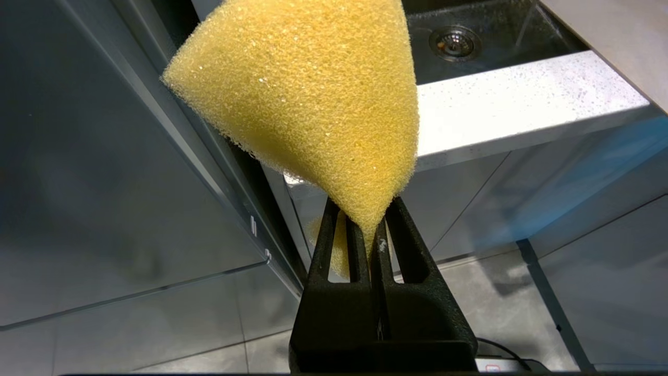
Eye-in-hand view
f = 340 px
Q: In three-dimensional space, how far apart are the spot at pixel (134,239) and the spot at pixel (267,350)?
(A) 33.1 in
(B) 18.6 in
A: (A) 33.1 in
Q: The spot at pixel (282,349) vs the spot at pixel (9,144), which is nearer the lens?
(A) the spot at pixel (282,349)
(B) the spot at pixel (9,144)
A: (B) the spot at pixel (9,144)
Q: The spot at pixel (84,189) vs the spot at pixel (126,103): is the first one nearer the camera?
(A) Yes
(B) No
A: (B) No
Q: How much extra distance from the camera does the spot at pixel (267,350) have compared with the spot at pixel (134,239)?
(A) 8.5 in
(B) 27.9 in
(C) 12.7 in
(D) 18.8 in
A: (B) 27.9 in
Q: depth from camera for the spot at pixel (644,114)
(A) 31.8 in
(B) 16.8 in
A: (B) 16.8 in
